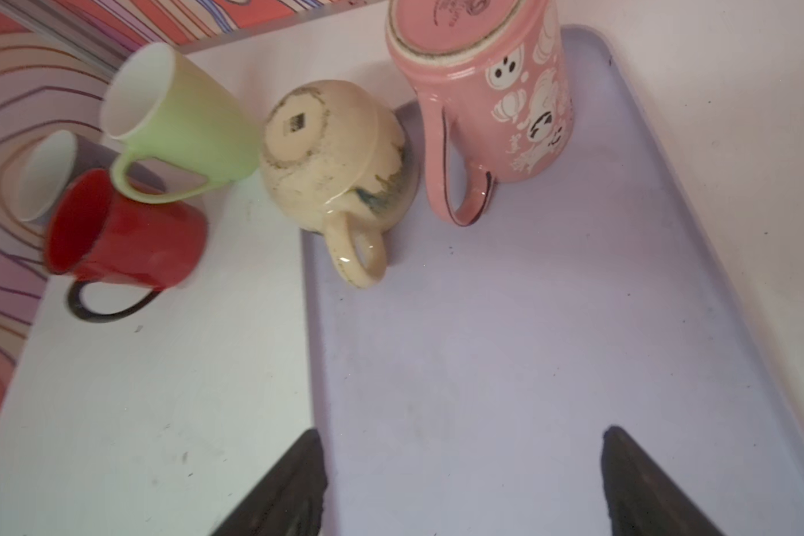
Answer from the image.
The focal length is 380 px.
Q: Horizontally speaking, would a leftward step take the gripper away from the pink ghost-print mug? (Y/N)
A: Y.
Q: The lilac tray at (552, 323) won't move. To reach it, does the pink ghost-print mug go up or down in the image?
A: Down.
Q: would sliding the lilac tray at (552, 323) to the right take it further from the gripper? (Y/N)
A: Y.
